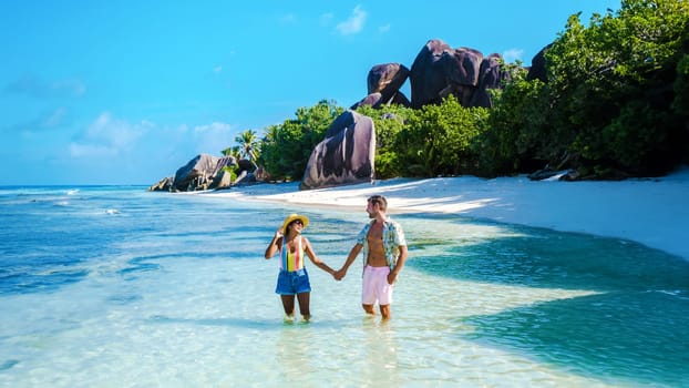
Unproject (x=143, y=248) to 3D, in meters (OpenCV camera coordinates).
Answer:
(-5.17, 1.41, 14.70)

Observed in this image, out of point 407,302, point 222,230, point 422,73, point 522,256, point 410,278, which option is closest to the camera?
point 407,302

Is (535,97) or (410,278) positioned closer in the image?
(410,278)

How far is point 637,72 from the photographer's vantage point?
23125 millimetres

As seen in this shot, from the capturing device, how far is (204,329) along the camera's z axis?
6.62 metres

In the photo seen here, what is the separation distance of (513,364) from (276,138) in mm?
54195

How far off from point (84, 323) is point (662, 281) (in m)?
8.27

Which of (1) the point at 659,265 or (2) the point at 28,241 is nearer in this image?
(1) the point at 659,265

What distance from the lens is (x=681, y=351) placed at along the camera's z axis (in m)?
5.45

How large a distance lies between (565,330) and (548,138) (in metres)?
22.8

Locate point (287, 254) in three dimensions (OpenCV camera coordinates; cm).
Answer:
(-62, 65, 619)

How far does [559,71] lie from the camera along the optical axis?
26.0m

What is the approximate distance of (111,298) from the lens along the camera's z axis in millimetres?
8500

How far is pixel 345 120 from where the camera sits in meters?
45.4

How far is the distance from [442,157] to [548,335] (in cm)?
3136

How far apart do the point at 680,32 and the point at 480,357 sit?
73.9 feet

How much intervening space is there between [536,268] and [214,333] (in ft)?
20.2

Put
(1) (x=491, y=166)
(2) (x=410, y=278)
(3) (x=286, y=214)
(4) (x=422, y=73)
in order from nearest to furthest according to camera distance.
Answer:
1. (2) (x=410, y=278)
2. (3) (x=286, y=214)
3. (1) (x=491, y=166)
4. (4) (x=422, y=73)

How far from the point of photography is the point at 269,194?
47.5 metres

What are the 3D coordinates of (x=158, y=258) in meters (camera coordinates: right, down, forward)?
(-4.13, 1.44, 12.72)

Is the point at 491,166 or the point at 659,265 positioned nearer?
the point at 659,265

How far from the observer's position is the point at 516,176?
3052cm

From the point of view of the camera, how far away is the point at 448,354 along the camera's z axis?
5.50m
